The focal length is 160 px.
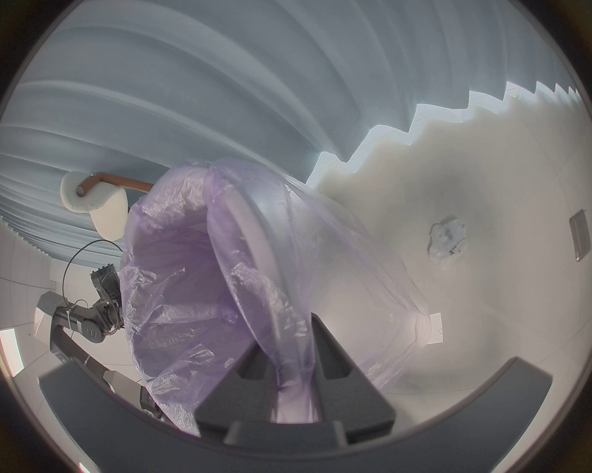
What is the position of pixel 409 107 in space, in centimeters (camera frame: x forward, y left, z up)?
(31.1, -32.8, 36.7)

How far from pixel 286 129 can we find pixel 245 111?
0.451ft

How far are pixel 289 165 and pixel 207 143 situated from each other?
0.277 m

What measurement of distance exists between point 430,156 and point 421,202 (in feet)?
0.491

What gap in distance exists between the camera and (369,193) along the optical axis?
1.526 feet

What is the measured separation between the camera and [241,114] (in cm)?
33.8

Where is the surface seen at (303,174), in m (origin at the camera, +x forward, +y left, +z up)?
(0.560, -0.033, 0.228)

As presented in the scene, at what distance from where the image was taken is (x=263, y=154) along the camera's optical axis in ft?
1.417

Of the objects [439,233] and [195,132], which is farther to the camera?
[195,132]

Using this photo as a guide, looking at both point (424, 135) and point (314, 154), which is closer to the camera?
point (424, 135)

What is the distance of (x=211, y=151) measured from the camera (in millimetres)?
442

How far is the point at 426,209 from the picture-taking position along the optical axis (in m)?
0.345

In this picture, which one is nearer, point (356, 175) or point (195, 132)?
point (195, 132)

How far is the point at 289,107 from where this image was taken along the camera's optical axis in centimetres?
29.3

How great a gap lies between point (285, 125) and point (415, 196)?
43.2 cm

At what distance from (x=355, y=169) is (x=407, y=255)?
330mm

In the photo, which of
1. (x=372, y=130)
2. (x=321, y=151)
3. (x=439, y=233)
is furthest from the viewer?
(x=321, y=151)

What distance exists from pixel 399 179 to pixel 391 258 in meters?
0.235

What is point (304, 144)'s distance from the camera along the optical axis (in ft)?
1.640

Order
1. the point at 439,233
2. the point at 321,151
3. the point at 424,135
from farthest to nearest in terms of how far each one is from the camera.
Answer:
the point at 321,151 > the point at 424,135 > the point at 439,233

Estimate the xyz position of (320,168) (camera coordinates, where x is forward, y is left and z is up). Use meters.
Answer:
(0.590, -0.099, 0.264)

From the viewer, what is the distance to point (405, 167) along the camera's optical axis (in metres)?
0.395

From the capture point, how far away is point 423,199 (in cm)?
35.2
